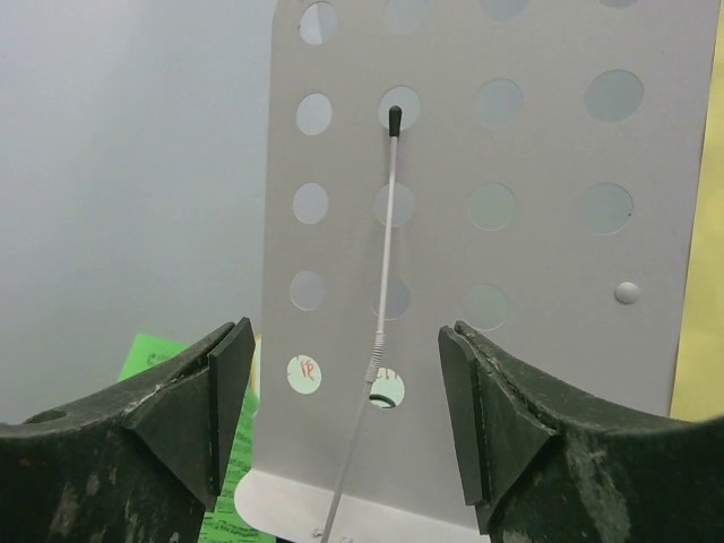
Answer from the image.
(1) Measure the gap from the fingertips to the yellow sheet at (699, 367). (in inches)
Solution: 5.1
